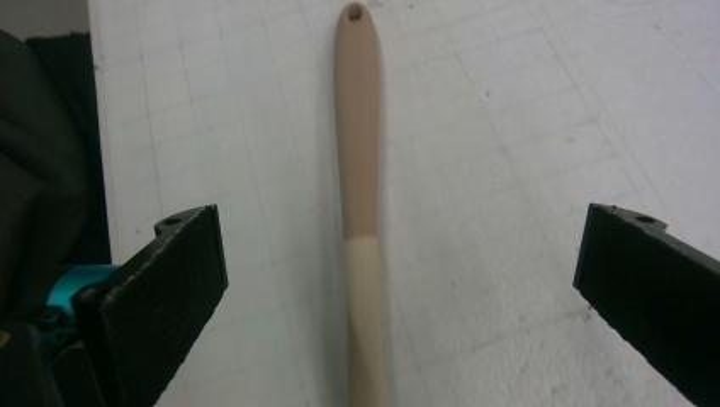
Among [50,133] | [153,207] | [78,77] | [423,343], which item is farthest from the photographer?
[78,77]

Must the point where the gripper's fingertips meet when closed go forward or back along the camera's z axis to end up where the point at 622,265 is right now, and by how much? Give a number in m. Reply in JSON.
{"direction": "back", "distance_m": 0.032}

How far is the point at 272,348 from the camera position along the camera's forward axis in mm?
156

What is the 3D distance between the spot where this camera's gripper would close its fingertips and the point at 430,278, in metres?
0.058

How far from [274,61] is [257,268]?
11.1 cm

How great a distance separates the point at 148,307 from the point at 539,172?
164 millimetres

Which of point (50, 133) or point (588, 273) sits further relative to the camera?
point (50, 133)

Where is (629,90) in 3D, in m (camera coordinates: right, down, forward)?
(0.133, -0.056, 0.181)

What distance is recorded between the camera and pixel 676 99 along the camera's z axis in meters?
0.178

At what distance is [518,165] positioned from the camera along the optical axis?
0.173m

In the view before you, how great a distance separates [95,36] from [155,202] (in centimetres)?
11.9

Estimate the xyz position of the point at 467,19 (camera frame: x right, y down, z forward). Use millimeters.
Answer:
(59, -100, 200)

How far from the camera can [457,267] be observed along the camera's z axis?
0.527 ft

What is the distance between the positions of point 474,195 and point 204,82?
0.153 m

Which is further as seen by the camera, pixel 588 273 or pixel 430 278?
pixel 430 278

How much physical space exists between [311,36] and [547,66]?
126 millimetres

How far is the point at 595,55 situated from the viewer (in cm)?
18.9

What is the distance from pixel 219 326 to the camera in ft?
0.528

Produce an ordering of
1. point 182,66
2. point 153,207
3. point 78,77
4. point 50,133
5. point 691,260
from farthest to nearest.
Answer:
point 78,77 → point 50,133 → point 182,66 → point 153,207 → point 691,260

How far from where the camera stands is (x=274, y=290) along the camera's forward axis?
0.538ft

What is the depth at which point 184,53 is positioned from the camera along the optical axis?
20.6 centimetres

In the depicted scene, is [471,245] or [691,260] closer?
[691,260]

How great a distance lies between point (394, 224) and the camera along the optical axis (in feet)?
0.551

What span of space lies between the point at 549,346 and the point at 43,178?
0.981 ft

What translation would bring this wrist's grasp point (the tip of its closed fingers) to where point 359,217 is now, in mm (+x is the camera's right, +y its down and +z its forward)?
(-9, 0, 53)

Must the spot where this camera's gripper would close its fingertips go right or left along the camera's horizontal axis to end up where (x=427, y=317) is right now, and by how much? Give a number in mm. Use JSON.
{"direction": "right", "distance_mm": 19}

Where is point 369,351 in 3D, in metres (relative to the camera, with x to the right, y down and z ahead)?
(0.004, 0.060, 0.147)
